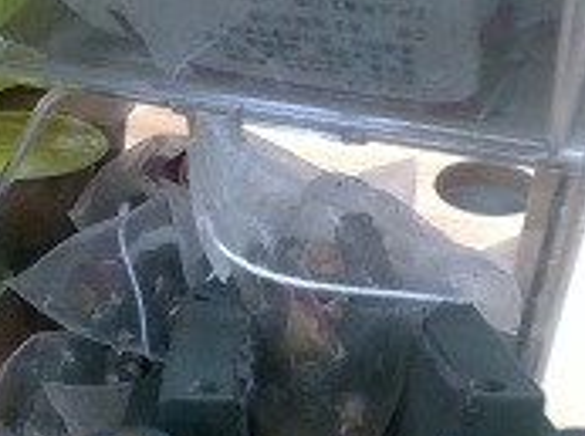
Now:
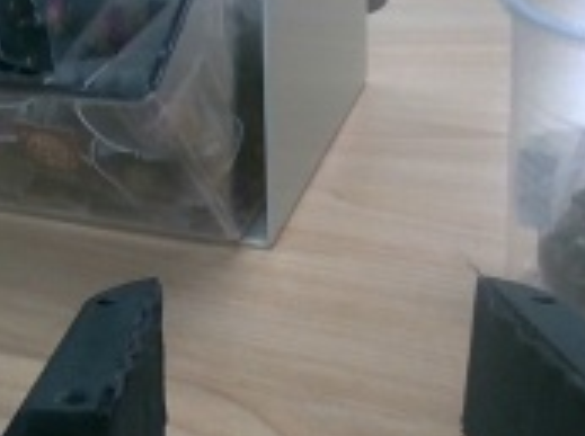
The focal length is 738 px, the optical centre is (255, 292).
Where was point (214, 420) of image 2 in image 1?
out of view
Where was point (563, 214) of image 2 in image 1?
out of view
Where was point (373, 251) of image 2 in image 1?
out of view
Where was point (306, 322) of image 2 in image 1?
out of view
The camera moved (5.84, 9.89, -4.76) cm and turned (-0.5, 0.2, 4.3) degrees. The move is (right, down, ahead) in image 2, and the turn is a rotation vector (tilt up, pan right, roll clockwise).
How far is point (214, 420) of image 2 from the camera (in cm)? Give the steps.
Match in image 1: out of view, so can't triangulate
Depth ≈ 19.3 cm
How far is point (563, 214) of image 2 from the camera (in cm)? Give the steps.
Match in image 1: out of view, so can't triangulate
Depth ≈ 17.0 cm
